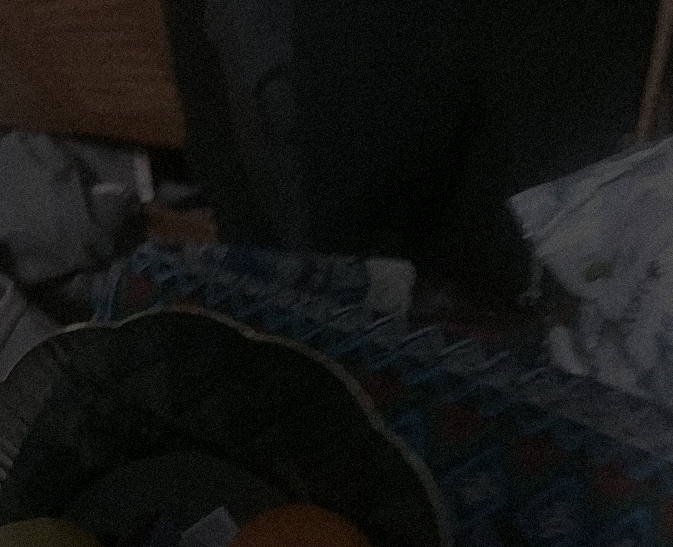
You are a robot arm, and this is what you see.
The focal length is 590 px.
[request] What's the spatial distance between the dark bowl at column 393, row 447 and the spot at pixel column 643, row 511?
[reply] 0.114 metres.
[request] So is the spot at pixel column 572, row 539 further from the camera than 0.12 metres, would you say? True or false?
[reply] True.
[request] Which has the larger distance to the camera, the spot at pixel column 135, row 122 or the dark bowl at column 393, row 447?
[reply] The spot at pixel column 135, row 122.
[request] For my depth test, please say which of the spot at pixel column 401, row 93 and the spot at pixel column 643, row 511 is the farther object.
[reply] The spot at pixel column 401, row 93.
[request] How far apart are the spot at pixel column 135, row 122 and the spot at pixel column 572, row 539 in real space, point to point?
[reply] 0.863 metres.
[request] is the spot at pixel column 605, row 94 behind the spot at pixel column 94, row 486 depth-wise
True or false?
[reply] True.
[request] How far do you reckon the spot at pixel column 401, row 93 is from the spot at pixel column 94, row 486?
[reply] 0.404 metres.
